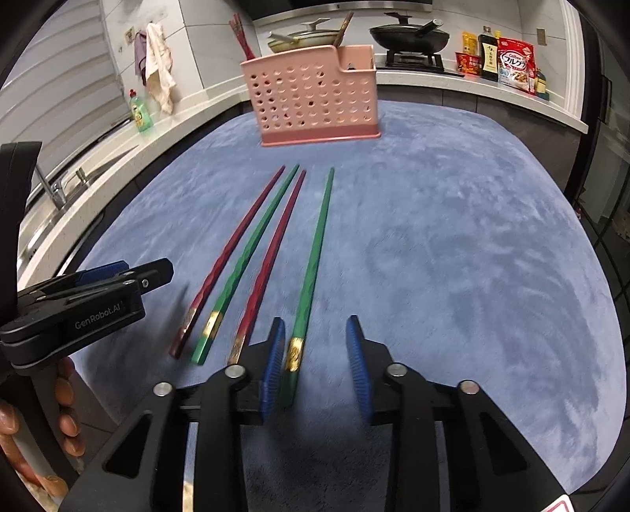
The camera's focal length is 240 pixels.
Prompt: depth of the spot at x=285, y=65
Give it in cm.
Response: I'd say 24.1 cm.

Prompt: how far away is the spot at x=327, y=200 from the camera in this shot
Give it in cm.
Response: Roughly 22.5 cm from the viewpoint.

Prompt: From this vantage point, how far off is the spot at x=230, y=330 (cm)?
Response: Approximately 15.3 cm.

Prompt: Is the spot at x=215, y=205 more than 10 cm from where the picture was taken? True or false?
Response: true

